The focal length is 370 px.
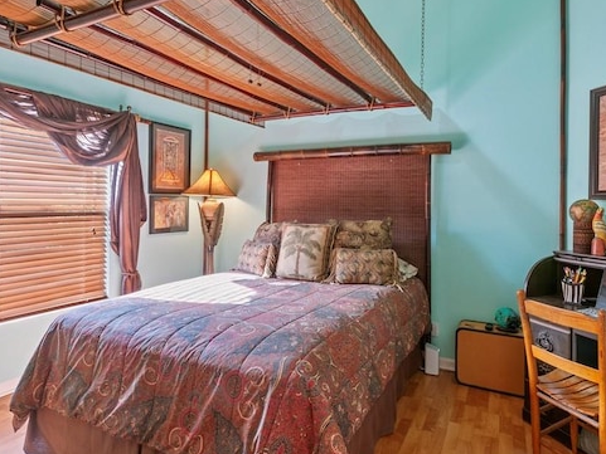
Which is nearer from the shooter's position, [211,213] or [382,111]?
[382,111]

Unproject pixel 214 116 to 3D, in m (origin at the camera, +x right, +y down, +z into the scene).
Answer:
(-1.02, -1.31, 4.46)

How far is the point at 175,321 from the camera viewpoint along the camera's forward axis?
1865mm

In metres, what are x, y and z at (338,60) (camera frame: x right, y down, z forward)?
(0.22, -1.01, 2.24)

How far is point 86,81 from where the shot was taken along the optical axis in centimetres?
326

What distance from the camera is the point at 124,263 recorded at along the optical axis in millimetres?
3507

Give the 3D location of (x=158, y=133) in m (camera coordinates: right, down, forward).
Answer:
(-1.46, -0.95, 3.90)

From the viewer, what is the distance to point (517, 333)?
2.67 m

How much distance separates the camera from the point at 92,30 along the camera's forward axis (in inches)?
76.7

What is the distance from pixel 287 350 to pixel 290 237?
69.4 inches

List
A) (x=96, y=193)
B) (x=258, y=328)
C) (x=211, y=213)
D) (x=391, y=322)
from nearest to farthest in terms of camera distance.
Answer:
(x=258, y=328) < (x=391, y=322) < (x=96, y=193) < (x=211, y=213)

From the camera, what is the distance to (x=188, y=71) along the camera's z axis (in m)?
2.51

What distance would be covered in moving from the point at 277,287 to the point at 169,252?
191 cm

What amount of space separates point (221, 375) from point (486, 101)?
2907mm

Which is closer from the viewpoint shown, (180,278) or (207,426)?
(207,426)

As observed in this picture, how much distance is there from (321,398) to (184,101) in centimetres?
243

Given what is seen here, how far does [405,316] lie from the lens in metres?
2.58

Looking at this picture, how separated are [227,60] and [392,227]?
6.35ft

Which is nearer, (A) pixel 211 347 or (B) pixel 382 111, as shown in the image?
(A) pixel 211 347

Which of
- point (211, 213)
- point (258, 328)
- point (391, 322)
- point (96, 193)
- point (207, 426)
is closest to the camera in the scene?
point (207, 426)

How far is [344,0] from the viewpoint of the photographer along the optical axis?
1.46 meters

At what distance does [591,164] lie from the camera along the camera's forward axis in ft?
7.92

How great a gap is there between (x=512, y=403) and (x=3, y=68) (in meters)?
4.32
